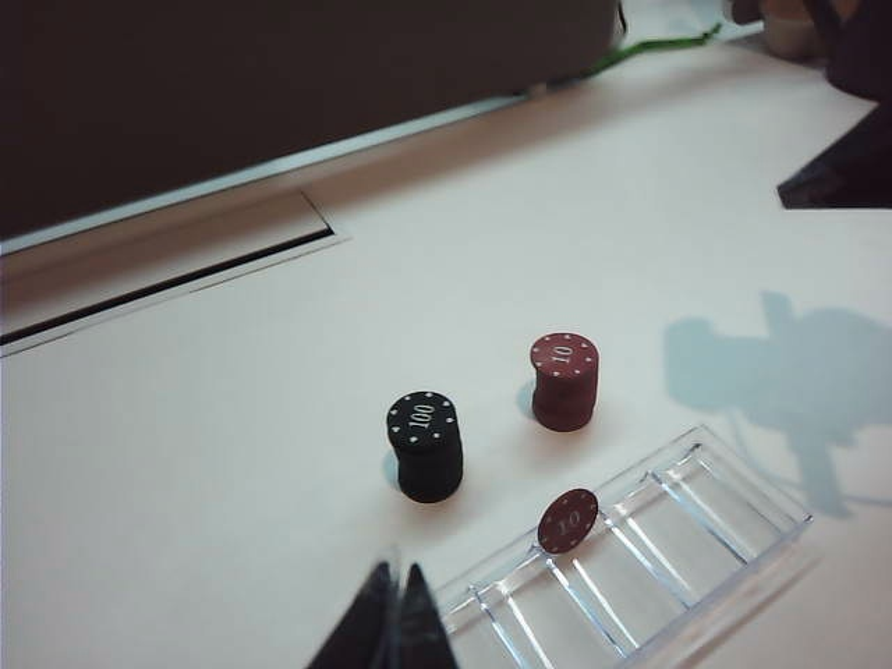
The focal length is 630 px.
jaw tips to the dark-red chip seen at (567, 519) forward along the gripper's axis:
17.7 cm
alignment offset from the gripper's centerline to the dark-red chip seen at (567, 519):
6.4 cm right, 16.3 cm down
